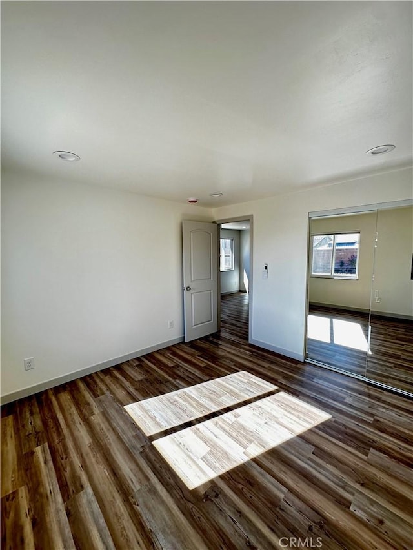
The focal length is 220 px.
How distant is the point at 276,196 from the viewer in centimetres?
330

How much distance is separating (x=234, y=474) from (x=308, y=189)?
3.13 meters

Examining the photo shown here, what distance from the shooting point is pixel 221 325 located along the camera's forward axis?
475cm

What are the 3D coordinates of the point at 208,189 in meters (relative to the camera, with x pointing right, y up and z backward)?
(0.02, 1.13, -2.94)

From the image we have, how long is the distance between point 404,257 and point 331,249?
5.70 ft

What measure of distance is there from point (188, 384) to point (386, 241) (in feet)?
10.1

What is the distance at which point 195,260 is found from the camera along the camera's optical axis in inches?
154

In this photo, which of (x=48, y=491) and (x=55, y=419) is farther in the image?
(x=55, y=419)

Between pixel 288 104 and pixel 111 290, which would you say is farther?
pixel 111 290

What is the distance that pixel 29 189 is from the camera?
2.34 meters

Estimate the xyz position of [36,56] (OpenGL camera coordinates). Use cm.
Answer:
(-73, 95, -96)

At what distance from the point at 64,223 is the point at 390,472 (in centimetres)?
370

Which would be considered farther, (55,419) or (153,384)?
(153,384)

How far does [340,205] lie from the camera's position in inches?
108

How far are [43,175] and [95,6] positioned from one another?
2.14 meters

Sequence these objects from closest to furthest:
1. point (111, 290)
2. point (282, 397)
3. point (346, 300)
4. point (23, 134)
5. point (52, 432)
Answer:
point (23, 134) < point (52, 432) < point (282, 397) < point (111, 290) < point (346, 300)

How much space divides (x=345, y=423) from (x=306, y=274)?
1707 millimetres

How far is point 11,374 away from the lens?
234 centimetres

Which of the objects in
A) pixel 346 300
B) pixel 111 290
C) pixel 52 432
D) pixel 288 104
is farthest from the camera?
pixel 346 300

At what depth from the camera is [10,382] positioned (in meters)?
2.33

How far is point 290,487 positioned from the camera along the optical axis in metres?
1.48

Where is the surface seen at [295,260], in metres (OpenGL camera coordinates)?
(1.26, 0.21, -3.14)

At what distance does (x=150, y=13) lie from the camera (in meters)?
0.79
